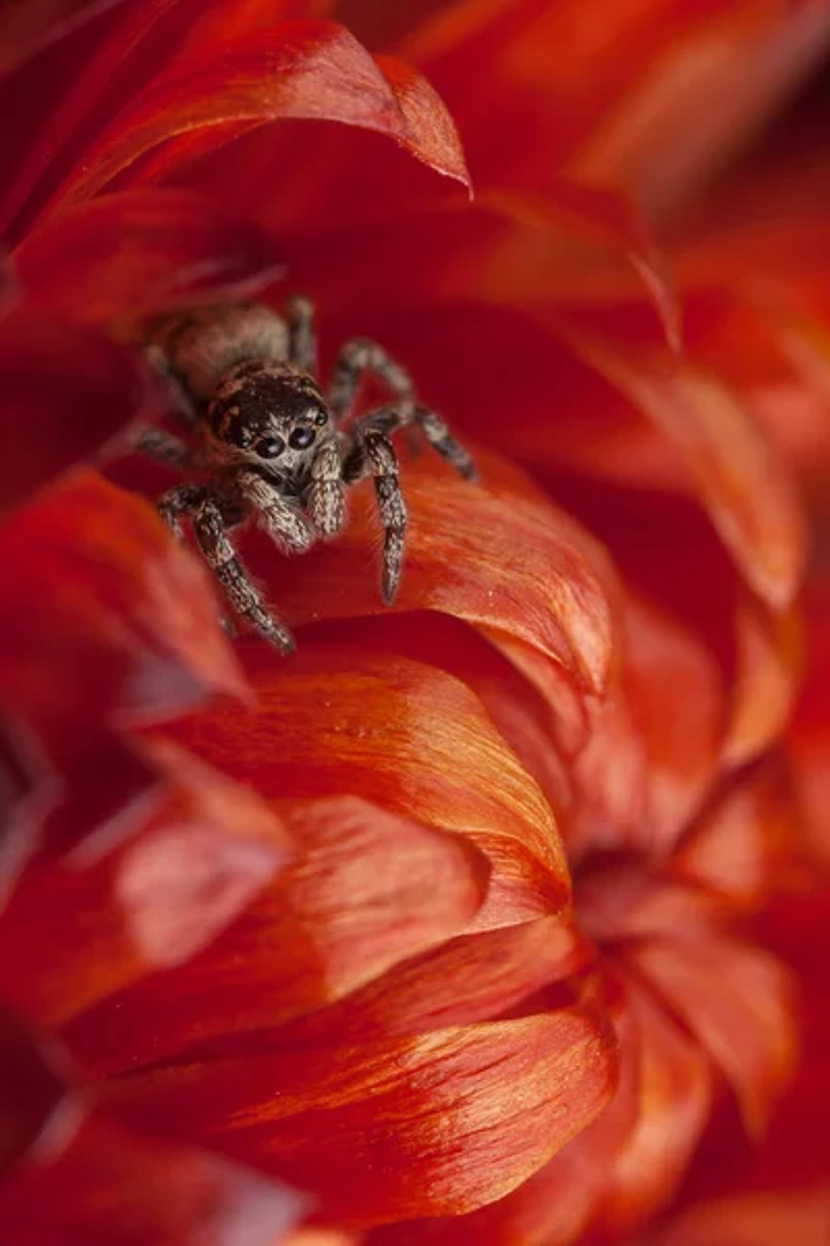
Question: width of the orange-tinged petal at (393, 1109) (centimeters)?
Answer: 0.5 centimeters

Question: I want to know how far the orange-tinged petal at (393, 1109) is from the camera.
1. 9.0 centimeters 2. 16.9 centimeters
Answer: 1

